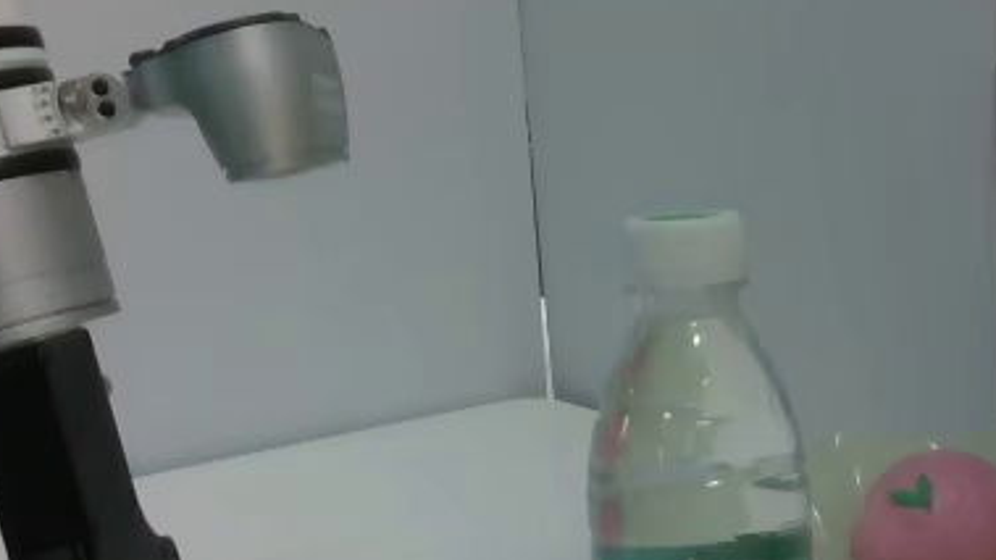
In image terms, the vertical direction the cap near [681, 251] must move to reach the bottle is down.
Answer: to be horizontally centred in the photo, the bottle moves left.
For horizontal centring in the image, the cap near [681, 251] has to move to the left.
